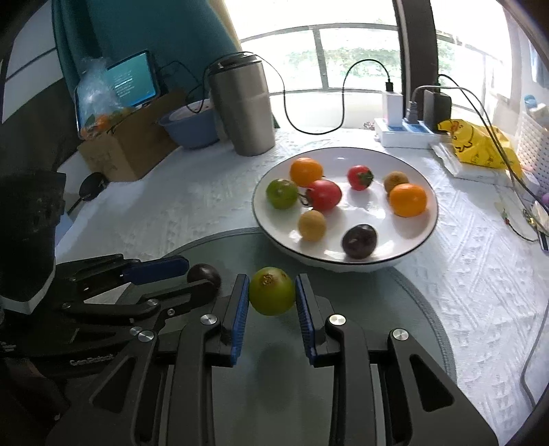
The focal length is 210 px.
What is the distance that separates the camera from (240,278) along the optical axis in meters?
0.114

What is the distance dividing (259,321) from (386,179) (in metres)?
0.179

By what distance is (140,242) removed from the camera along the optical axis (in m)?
0.238

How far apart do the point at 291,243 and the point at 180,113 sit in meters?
0.394

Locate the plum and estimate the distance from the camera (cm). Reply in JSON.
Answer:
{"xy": [204, 271], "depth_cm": 15.8}

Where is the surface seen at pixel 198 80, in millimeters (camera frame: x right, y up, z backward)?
(-188, 373, -434)

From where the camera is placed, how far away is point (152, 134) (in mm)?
375

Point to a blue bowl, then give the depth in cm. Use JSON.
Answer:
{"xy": [192, 130], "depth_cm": 35.9}

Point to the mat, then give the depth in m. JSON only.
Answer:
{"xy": [394, 323], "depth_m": 0.117}

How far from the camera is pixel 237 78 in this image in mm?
239

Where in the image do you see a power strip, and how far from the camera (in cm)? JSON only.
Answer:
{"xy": [408, 132], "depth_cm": 25.5}

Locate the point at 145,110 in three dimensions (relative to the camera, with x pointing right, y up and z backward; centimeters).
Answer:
(-26.5, 23.9, -34.1)

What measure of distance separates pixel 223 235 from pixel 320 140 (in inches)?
9.22

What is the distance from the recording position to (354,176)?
19.9 centimetres

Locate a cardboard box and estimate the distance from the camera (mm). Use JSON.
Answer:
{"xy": [127, 148], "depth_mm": 326}

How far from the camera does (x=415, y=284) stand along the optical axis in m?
0.132

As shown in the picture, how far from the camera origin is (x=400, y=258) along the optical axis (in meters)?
0.118

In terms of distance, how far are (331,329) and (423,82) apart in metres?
0.445

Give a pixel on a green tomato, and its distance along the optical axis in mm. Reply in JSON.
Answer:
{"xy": [272, 291], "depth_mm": 109}

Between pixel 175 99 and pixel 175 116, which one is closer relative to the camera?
pixel 175 116

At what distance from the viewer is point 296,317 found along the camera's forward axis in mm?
140

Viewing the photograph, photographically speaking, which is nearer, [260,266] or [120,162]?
[260,266]

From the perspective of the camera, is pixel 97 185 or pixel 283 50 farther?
pixel 283 50
